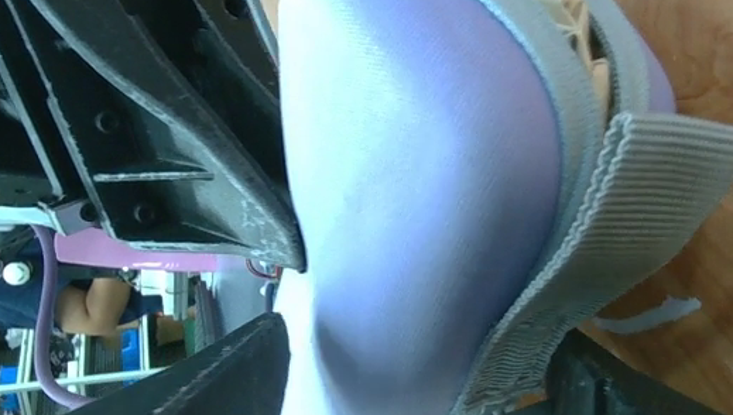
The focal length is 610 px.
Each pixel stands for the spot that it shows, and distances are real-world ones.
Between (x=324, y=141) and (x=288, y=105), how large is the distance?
1.5 centimetres

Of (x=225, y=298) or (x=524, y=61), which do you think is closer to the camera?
(x=524, y=61)

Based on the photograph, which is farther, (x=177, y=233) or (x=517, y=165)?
(x=177, y=233)

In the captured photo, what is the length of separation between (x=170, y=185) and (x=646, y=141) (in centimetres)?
15.5

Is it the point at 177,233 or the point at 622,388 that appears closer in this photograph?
the point at 622,388

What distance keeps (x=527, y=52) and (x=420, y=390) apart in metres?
0.068

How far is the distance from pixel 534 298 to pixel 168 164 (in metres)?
0.126

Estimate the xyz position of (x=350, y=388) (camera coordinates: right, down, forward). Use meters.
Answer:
(-0.003, 0.041, 0.137)

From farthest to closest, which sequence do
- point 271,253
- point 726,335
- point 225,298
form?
1. point 225,298
2. point 271,253
3. point 726,335

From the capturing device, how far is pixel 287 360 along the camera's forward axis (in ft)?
0.485

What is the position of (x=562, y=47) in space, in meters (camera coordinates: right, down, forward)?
(0.031, -0.025, 0.095)

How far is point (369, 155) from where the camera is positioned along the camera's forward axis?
11.0 centimetres

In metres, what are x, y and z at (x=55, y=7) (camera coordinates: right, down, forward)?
(-0.079, -0.051, 0.171)

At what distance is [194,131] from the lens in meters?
0.167

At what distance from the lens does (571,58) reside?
9.5 centimetres

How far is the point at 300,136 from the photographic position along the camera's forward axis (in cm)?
13.0

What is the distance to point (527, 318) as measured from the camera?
10.6cm

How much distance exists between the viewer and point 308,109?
123mm

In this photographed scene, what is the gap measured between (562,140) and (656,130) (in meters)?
0.017

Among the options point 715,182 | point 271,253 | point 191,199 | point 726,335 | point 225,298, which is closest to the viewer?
point 715,182

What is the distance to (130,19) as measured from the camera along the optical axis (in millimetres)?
177

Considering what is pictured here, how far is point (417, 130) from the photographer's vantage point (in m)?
0.099

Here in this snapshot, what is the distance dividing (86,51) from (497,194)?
0.416ft
